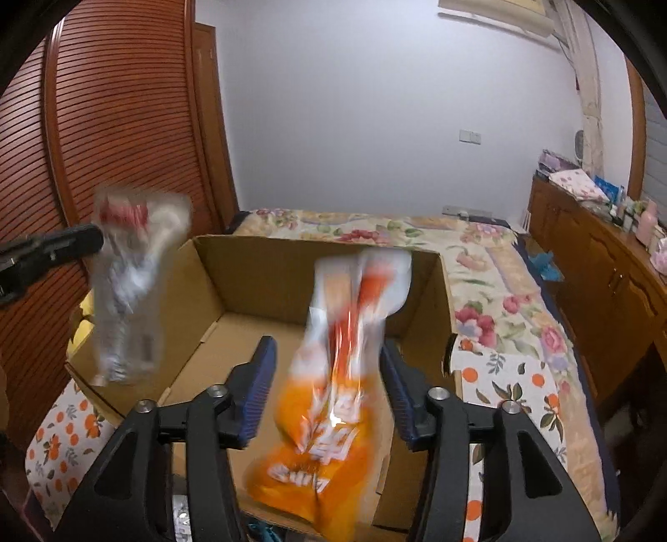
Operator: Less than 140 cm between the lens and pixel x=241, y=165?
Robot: No.
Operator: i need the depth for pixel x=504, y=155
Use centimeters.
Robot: 145 cm.
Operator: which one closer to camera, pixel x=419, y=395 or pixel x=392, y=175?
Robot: Pixel x=419, y=395.
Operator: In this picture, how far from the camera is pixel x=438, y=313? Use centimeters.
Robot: 20 cm.
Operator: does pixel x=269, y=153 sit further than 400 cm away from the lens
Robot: No.
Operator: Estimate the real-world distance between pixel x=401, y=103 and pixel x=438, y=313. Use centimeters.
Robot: 185 cm.
